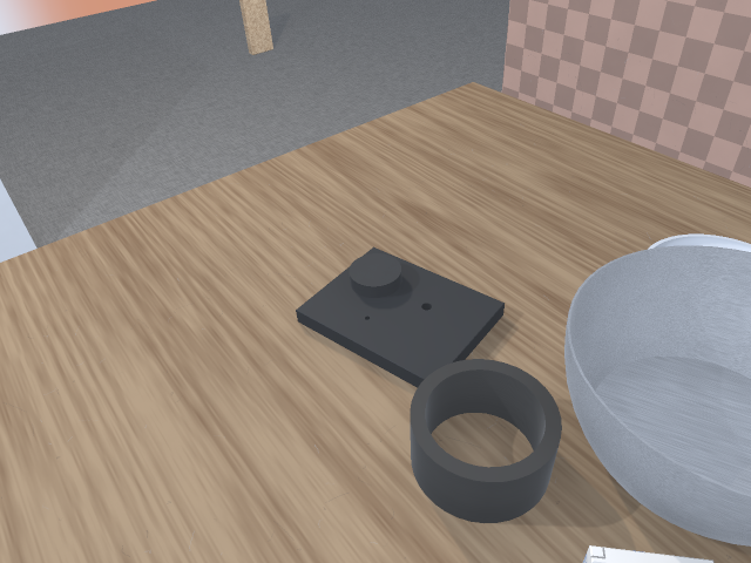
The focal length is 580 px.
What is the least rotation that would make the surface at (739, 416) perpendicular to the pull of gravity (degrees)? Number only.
0
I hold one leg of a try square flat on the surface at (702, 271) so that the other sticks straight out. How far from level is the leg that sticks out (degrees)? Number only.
8
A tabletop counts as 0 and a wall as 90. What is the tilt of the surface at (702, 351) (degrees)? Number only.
59
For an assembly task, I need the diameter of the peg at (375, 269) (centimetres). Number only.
4.7
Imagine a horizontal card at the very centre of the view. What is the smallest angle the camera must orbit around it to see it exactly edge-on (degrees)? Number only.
40
